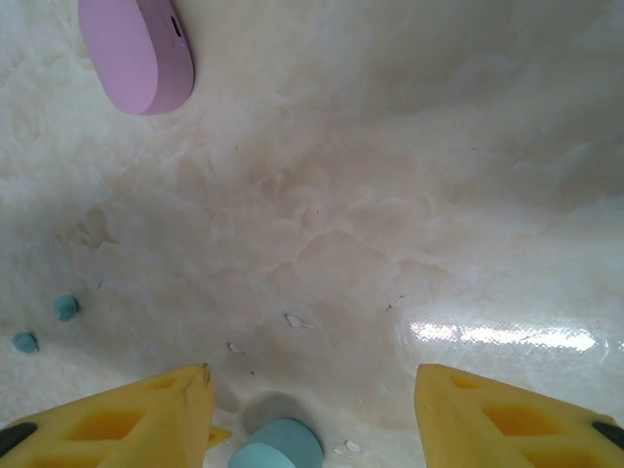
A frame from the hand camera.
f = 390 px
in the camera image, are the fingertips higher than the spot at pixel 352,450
Yes.
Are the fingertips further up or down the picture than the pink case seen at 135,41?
Down.
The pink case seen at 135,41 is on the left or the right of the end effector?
Left.
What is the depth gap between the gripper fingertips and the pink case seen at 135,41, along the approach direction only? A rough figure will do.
4 in.
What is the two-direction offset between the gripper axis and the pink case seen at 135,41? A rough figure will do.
3 in left and 3 in up.
